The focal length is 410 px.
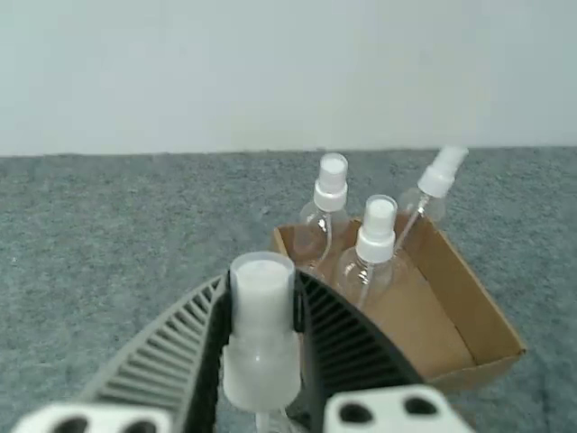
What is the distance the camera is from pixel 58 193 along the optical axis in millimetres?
528

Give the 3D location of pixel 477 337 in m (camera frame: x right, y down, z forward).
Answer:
(0.193, 0.121, 0.416)

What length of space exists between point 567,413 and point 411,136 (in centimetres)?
40.9

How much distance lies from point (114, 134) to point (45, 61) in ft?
0.383

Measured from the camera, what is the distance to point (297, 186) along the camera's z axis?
56.8 cm

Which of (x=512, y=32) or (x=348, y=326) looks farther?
(x=512, y=32)

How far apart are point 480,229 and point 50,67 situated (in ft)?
1.857

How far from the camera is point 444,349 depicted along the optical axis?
0.428m

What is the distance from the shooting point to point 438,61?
0.551m

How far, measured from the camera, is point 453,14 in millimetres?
503

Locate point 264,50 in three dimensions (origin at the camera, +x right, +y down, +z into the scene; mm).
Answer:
(-29, -212, 515)

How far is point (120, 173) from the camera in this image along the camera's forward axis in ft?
1.837

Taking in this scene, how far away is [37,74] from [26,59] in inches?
0.75

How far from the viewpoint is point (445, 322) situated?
17.70 inches

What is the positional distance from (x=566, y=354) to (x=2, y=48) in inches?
27.64

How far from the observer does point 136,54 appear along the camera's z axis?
495 millimetres

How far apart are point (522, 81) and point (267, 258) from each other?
0.600m

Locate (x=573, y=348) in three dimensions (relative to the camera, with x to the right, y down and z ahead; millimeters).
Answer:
(298, 135, 422)

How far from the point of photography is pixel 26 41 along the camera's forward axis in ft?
1.526

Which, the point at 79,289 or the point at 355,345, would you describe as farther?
the point at 79,289
